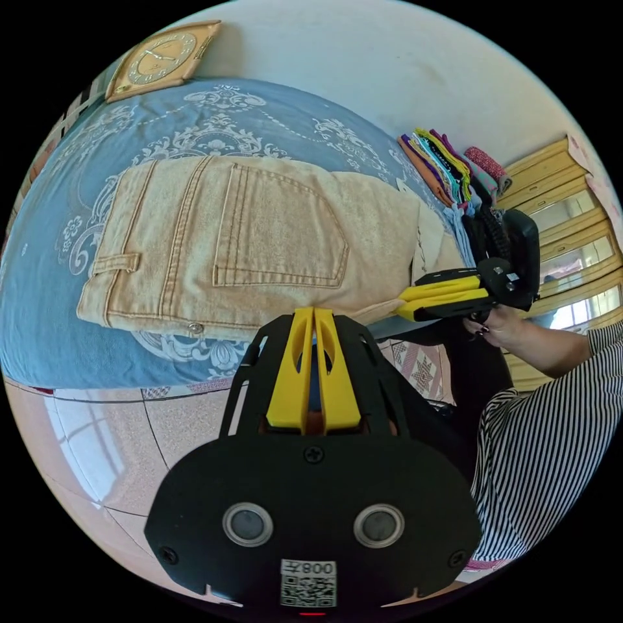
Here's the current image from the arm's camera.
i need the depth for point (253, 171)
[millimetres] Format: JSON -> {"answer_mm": 205}
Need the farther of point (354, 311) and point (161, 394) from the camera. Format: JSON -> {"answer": "point (161, 394)"}
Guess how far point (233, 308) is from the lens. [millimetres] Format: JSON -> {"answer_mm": 182}
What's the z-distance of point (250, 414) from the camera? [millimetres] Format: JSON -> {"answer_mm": 62}
